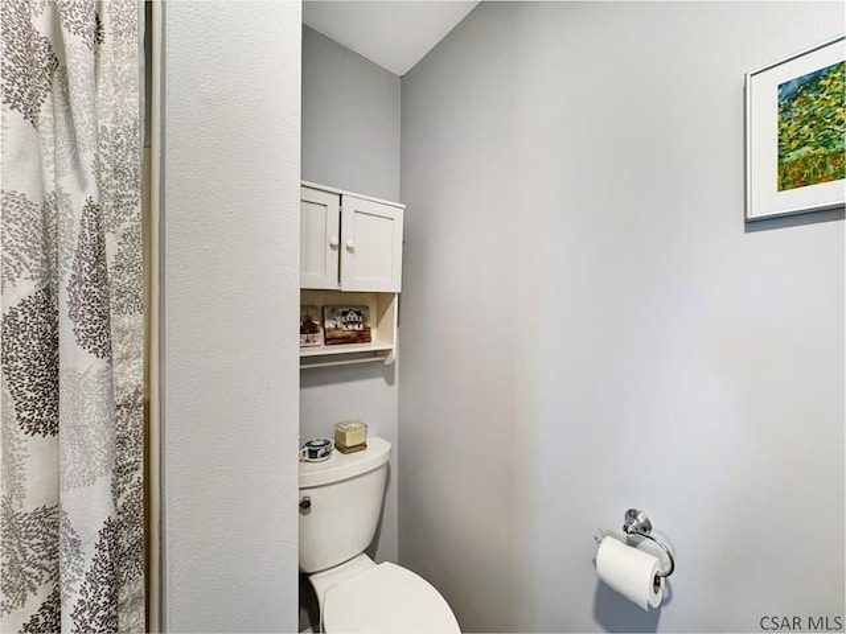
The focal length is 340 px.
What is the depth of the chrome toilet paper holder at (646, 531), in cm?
81.0
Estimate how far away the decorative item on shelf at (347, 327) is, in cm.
138.8
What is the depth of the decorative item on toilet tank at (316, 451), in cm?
120.8
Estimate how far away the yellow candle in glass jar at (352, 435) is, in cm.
130.8
